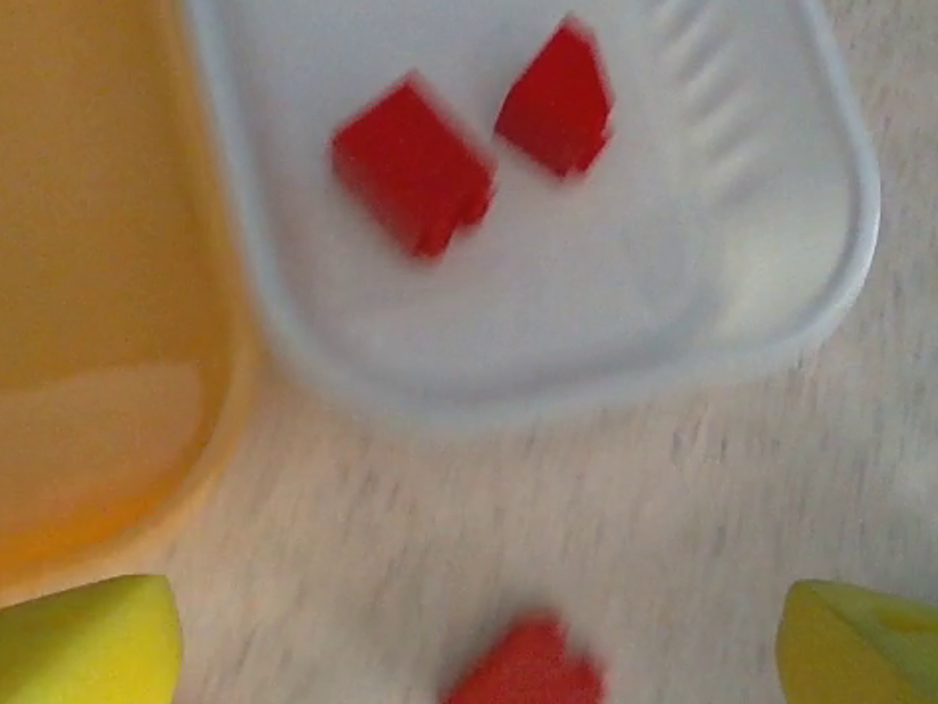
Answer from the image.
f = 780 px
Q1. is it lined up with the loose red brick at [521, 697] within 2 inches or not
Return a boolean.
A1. false

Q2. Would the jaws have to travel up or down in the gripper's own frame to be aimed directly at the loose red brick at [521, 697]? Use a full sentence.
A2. For pointing at the loose red brick at [521, 697], the required vertical shift in the end effector's frame is down.

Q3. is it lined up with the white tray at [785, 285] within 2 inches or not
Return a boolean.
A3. false

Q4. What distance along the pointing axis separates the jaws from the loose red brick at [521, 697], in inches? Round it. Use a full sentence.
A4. To be level with the loose red brick at [521, 697], the gripper must still advance 3 inches.

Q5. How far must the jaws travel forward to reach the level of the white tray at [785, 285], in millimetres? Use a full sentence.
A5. The approach depth from the fingertips to the white tray at [785, 285] is about 135 millimetres.

